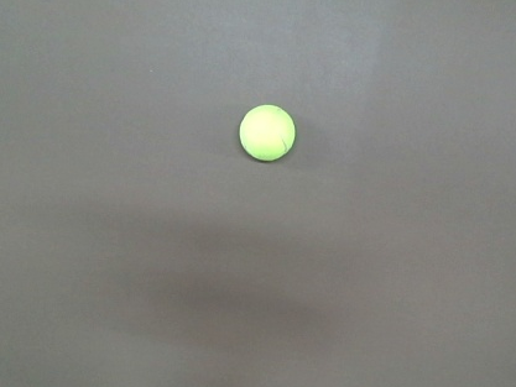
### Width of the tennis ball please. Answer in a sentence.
Measured across, the tennis ball comes to 6.7 cm.

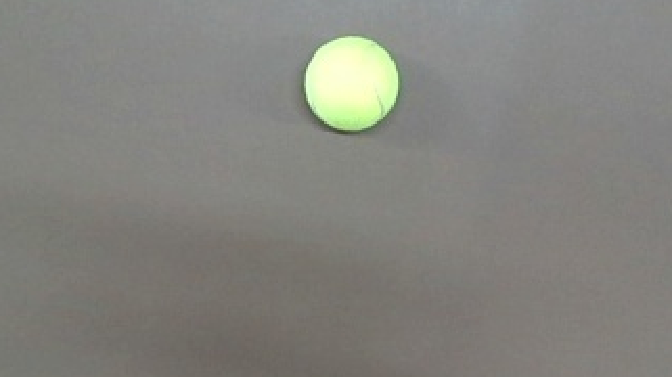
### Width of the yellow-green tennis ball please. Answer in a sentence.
Measured across, the yellow-green tennis ball comes to 6.7 cm.

